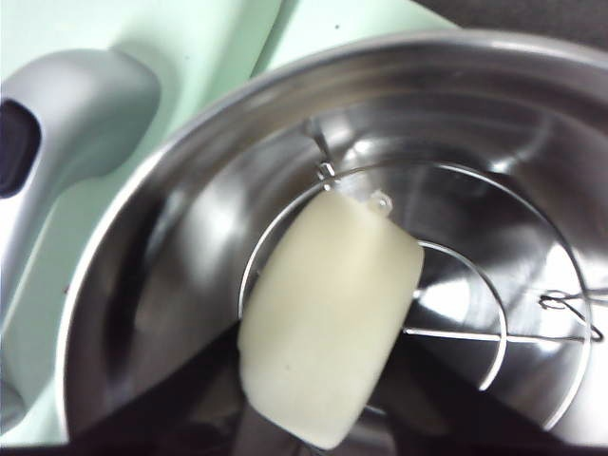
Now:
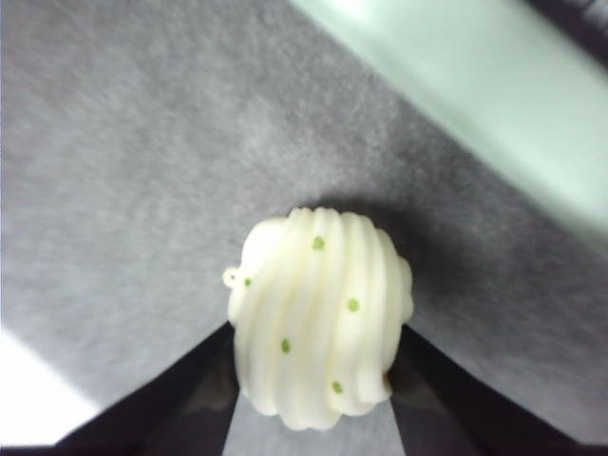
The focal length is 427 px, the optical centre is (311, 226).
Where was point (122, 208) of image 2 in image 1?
out of view
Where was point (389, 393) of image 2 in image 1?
on the gripper
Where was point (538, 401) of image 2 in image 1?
out of view
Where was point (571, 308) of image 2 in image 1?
out of view
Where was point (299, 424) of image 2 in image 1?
out of view
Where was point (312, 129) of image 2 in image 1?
out of view
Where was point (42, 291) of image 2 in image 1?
out of view
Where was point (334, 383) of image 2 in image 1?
out of view
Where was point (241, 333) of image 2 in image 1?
moved
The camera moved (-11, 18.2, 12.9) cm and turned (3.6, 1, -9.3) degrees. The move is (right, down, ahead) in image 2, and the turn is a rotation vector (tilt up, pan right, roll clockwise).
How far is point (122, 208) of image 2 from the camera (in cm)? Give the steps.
In image 1: out of view, so can't triangulate
Depth ≈ 13.6 cm
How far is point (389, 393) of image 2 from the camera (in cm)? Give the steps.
In image 1: it moves with the camera, so can't triangulate
Depth ≈ 9.8 cm
